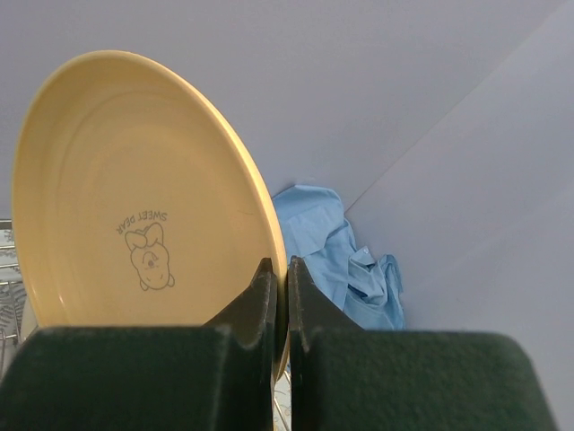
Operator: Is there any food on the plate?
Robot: No, there is no food on the plate.
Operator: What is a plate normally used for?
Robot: Serving or holding food.
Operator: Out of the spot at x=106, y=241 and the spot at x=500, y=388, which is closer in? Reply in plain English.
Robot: That would be the spot at x=500, y=388.
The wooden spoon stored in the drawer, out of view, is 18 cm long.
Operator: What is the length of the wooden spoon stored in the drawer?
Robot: 18 cm.
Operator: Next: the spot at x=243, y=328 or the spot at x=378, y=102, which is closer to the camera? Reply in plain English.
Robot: Looks like the spot at x=243, y=328.
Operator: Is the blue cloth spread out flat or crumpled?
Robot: The blue cloth is crumpled.
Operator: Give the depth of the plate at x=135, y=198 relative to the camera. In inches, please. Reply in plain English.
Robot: About 7.4 inches.
